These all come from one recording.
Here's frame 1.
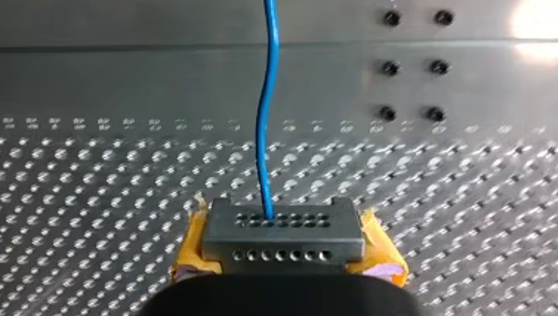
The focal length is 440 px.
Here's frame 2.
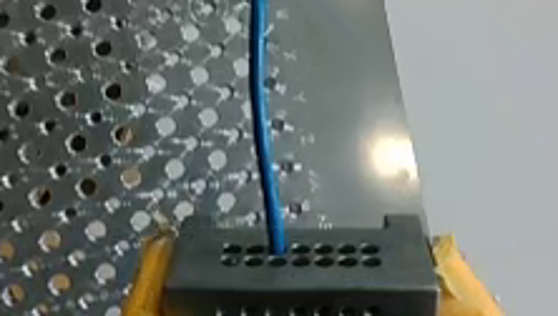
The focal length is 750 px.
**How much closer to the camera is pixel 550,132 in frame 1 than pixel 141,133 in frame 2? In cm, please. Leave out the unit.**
5.5

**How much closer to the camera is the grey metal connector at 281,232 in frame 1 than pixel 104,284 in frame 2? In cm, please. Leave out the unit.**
22.5

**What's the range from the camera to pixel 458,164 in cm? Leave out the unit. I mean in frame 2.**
37.9

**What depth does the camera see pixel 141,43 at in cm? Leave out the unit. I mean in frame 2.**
34.2

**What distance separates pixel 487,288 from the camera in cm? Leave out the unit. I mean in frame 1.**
33.0

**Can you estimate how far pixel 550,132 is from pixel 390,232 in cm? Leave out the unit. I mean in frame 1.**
12.2

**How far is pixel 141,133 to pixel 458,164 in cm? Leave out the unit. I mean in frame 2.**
15.7

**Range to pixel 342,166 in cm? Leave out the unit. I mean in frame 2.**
35.5

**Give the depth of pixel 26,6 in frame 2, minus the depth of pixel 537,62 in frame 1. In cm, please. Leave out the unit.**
5.9

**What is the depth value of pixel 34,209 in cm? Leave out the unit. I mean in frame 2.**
33.5

